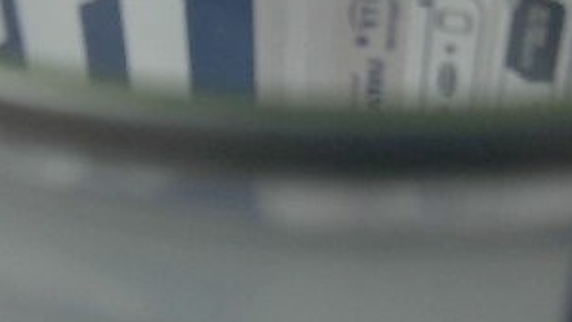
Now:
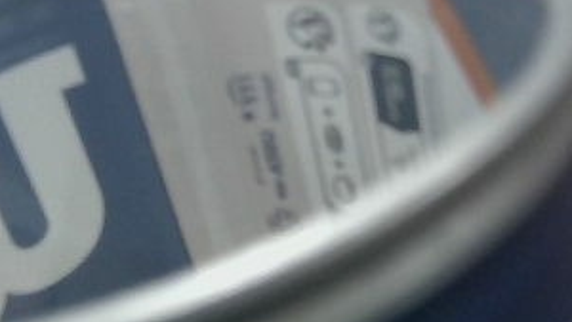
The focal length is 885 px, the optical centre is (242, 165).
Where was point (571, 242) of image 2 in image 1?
on the gripper
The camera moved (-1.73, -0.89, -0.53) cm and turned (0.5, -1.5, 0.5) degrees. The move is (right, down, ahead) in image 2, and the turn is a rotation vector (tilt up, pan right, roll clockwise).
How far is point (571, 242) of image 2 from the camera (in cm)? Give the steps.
Match in image 1: it moves with the camera, so can't triangulate
Depth ~ 11.9 cm
